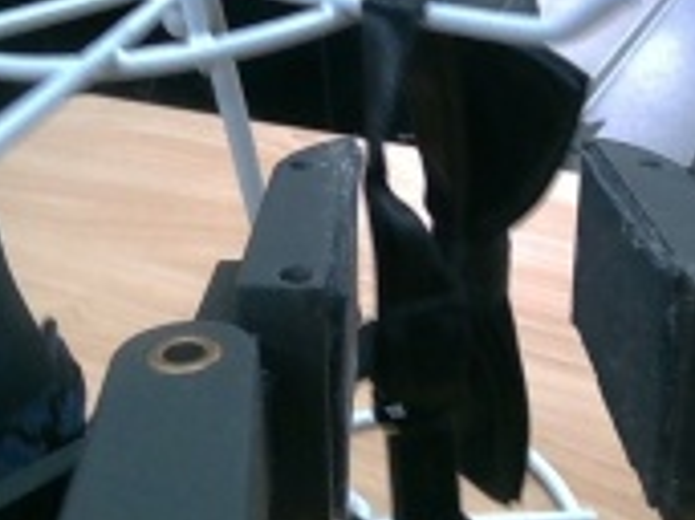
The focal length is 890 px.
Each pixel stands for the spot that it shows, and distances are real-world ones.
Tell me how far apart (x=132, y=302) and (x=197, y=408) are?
1.244 ft

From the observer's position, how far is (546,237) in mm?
421

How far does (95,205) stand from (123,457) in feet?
1.552

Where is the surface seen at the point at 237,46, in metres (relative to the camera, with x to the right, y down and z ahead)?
(-0.017, -0.034, 0.138)

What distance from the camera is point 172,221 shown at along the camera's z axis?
0.487 m

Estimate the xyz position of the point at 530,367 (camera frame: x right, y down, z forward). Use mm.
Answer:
(73, 43, 355)

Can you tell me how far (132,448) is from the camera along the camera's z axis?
0.202 feet

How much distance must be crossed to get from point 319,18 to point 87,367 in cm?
29.4

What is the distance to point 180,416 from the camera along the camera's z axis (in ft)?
0.211

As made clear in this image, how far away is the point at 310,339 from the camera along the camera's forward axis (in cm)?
7.5

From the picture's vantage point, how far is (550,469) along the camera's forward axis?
30.7 centimetres

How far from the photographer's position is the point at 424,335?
4.35 inches

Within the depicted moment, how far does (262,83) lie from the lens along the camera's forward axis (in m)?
1.521

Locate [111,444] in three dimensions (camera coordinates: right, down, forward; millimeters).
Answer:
(-16, 12, 62)

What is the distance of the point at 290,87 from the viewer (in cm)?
150.8

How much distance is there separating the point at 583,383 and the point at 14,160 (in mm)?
399
